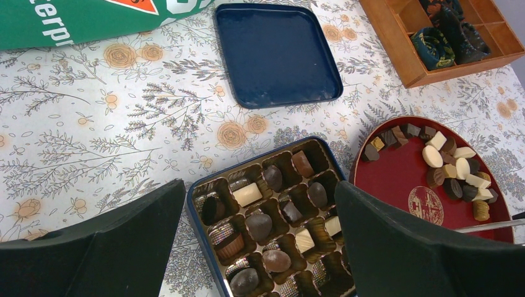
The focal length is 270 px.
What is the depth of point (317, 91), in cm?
43.1
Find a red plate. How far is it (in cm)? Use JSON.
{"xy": [389, 177], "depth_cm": 41.6}
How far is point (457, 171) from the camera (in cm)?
44.6
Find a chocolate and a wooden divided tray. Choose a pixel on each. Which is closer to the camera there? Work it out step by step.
Chocolate: pixel (276, 258), depth ~ 31.0 cm
Wooden divided tray: pixel (400, 24), depth ~ 48.1 cm
Depths: 31.0 < 48.1
Closer to the camera: chocolate
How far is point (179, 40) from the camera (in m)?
0.387
